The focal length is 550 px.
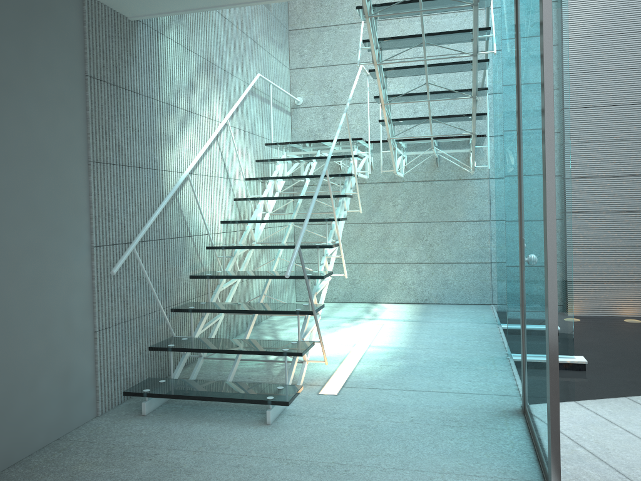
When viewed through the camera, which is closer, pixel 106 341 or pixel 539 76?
pixel 539 76

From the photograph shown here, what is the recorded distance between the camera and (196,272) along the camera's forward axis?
12.0 ft

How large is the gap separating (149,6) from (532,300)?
7.48 ft

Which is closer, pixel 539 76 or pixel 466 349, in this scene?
pixel 539 76

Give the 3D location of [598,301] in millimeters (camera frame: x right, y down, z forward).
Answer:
(2472, 715, 4940)

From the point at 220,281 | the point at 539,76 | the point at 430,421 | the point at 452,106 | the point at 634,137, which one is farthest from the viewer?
the point at 452,106

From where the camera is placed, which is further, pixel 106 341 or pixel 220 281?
pixel 220 281

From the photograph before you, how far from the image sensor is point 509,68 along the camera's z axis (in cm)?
299

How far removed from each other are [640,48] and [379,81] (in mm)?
2666

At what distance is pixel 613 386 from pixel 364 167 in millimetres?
3151

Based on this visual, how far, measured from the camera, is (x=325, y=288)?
139 inches

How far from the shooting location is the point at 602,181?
16.1 feet

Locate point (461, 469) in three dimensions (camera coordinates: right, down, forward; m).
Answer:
(0.51, 0.90, 2.01)

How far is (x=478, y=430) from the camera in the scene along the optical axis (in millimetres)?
2357

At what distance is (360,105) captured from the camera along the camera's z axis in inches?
220

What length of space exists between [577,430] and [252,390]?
1431mm

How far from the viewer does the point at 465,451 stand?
2.15 m

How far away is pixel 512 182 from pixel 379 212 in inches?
104

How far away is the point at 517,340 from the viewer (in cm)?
284

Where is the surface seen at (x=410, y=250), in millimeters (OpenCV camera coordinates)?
(898, 293, 5506)

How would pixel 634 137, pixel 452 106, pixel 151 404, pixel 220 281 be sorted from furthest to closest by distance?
pixel 452 106, pixel 634 137, pixel 220 281, pixel 151 404

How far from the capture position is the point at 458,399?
2.74m

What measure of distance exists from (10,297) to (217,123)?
7.08ft
